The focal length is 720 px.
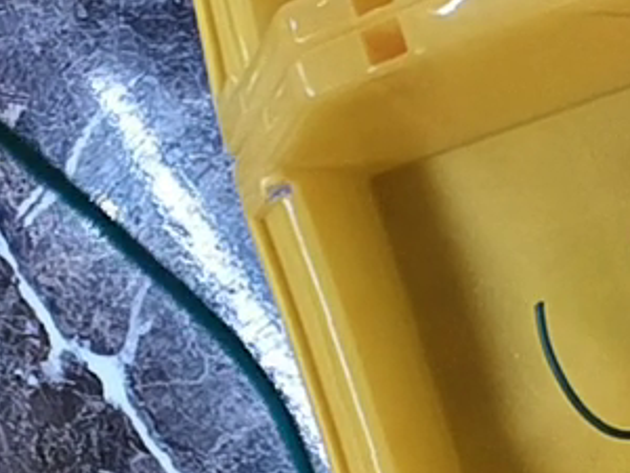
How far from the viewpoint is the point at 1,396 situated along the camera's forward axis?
254 millimetres

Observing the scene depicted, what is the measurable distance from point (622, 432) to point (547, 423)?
0.02 m

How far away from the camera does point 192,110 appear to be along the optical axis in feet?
0.73

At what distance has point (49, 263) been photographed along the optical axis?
244 millimetres

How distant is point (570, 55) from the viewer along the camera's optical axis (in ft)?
0.42

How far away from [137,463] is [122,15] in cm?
15.1

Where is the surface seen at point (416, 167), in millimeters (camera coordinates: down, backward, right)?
(-19, -191, 27)

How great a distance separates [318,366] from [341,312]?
20 mm

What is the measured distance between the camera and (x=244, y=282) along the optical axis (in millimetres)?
214

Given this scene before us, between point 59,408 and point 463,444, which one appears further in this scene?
point 59,408

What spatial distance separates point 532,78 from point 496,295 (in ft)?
0.21

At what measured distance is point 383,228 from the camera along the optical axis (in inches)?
7.61

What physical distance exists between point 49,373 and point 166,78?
11.1 centimetres

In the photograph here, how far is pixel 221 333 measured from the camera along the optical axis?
212 millimetres

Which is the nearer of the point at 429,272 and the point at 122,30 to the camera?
the point at 429,272

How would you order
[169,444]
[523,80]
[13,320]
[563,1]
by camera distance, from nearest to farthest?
[563,1] < [523,80] < [169,444] < [13,320]

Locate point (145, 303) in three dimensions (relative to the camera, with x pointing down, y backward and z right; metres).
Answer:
(0.021, -0.227, -0.055)

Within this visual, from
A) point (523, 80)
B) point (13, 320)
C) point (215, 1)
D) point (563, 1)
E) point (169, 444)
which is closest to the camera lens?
point (563, 1)

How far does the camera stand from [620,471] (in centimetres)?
16.9

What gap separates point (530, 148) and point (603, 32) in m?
0.06

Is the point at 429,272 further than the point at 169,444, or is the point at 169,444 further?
the point at 169,444

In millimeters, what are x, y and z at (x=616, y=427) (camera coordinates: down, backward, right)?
(50, -170, 77)

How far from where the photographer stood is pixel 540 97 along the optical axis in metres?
0.16
